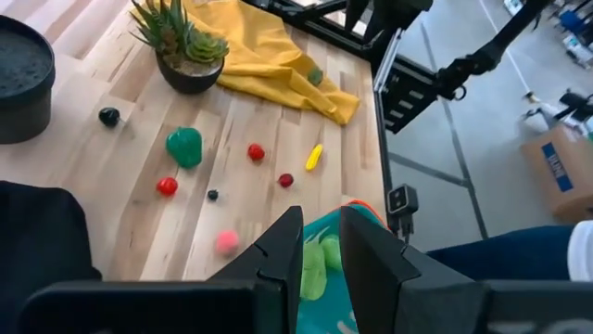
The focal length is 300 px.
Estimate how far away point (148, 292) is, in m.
0.035
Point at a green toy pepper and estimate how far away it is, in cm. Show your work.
Position in the image: (183, 139)
Opposite edges: (183, 127), (183, 167)
Size in the image = 167 − 127 = 40 px
Actual size ≈ 5.4 cm
Depth = focal length × actual size / size in the image = 300 × 5.4 / 40 = 40.5 cm
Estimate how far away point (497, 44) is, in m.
0.752
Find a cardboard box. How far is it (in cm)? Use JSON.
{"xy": [559, 152], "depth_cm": 267.8}
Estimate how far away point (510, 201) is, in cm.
238.8
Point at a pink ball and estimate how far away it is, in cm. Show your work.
Position in the image: (227, 240)
Opposite edges: (227, 230), (227, 255)
Size in the image = 255 − 230 = 25 px
Actual size ≈ 3.1 cm
Depth = focal length × actual size / size in the image = 300 × 3.1 / 25 = 37.2 cm
